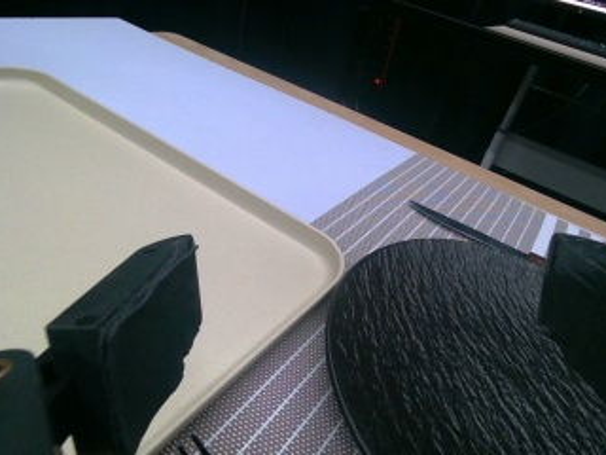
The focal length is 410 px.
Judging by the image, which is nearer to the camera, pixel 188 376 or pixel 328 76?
pixel 188 376

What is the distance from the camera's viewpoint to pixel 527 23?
1312mm

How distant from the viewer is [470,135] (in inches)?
64.23

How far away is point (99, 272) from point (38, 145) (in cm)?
15.3

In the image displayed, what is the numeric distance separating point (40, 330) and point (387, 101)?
180.1cm

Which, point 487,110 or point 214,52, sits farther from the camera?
point 487,110

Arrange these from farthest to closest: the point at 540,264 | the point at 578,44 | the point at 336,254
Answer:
the point at 578,44
the point at 540,264
the point at 336,254

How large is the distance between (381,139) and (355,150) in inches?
2.19

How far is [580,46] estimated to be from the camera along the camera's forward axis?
3.803 ft

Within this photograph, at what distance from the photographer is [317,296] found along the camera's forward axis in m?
0.231

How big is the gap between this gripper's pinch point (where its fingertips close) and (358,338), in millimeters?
106

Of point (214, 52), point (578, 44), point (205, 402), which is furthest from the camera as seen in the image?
point (578, 44)

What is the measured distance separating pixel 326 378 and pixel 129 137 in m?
0.262

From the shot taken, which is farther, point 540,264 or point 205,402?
point 540,264

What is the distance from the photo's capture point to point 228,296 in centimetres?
23.4

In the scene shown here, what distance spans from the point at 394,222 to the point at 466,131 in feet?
4.855

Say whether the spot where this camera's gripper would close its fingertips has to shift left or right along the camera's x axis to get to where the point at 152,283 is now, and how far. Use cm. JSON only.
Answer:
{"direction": "left", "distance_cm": 4.4}

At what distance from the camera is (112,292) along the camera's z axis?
7.2 centimetres

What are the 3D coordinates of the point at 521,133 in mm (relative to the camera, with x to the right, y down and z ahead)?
(856, -367, 1543)

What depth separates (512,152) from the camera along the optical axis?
1.562 metres

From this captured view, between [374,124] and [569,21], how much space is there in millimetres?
1293

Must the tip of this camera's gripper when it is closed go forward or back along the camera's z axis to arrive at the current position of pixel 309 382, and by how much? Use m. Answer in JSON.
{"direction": "forward", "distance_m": 0.090}

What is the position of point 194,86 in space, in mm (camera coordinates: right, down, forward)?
(-128, -167, 498)

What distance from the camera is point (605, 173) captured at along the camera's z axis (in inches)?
56.05

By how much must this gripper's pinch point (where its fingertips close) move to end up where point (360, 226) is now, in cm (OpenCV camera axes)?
(2.8, -0.7, 20.9)

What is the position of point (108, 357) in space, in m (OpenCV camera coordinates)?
(-0.028, 0.019, 0.062)

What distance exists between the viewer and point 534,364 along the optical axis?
22.3 cm
